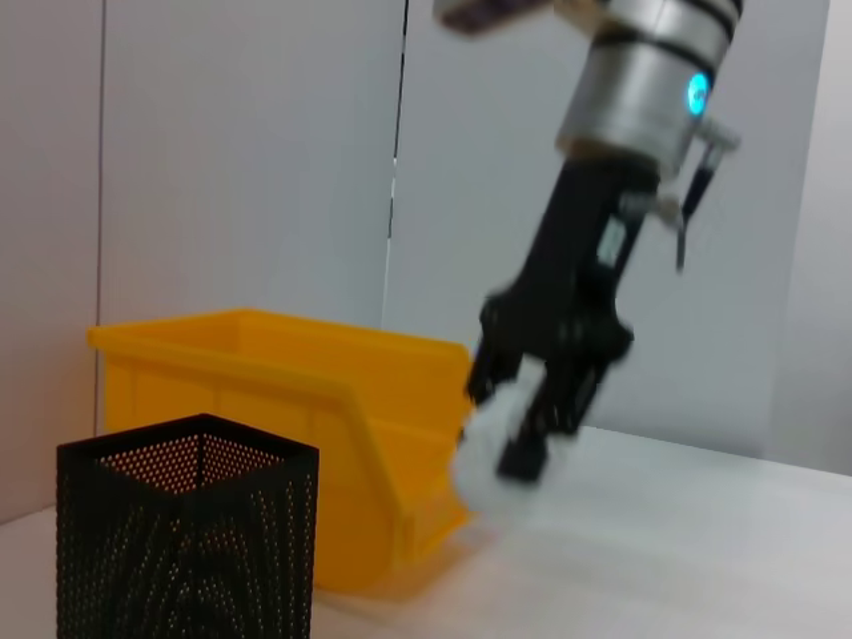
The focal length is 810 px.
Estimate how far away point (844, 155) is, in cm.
205.0
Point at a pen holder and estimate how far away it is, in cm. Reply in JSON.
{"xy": [187, 534], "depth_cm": 27.3}
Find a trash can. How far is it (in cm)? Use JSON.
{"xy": [293, 414], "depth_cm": 41.8}
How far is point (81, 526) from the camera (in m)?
0.301
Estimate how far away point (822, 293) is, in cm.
211.7
